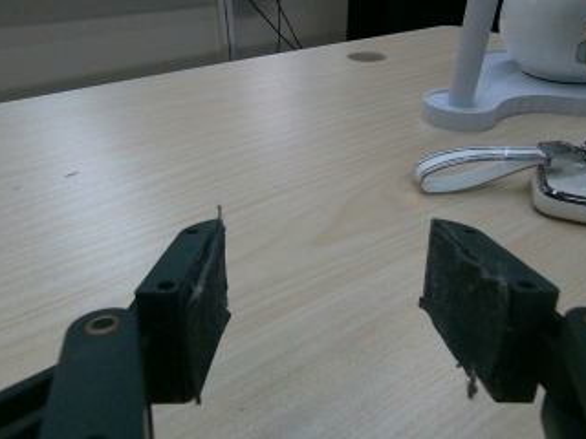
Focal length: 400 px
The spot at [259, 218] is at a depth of 8.7 inches.
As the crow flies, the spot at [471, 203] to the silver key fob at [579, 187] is 2.1 inches.
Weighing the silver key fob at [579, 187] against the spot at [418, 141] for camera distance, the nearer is the silver key fob at [579, 187].
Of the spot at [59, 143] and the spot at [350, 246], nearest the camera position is the spot at [350, 246].
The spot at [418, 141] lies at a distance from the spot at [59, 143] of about 10.8 inches.
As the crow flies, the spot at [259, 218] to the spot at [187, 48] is 59.0 inches.
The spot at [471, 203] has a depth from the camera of 9.0 inches.
